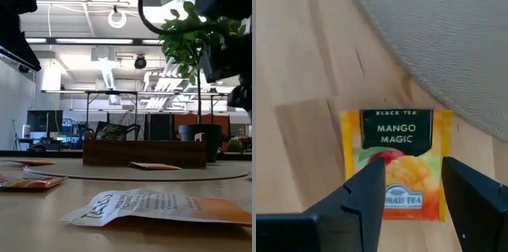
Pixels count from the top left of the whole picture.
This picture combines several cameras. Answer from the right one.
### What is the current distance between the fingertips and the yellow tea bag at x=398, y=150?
1.1 inches

